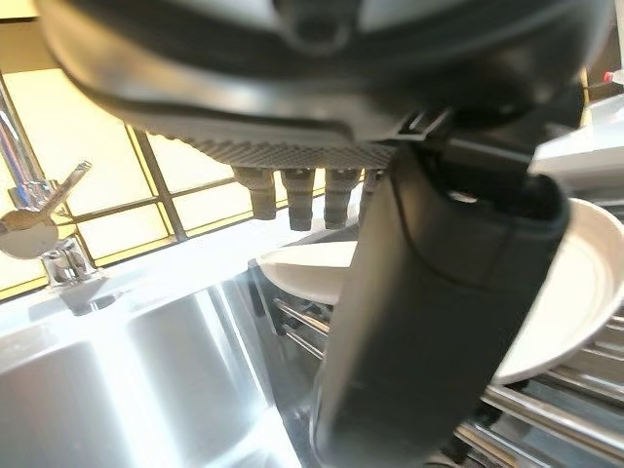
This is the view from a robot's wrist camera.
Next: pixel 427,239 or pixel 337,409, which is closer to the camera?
pixel 427,239
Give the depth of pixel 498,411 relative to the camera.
about 14.1 cm
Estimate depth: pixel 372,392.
about 6.5 cm
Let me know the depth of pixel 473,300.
about 5.2 cm
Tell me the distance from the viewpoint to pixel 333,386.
about 7.4 cm
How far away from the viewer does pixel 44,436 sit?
about 25.9 cm
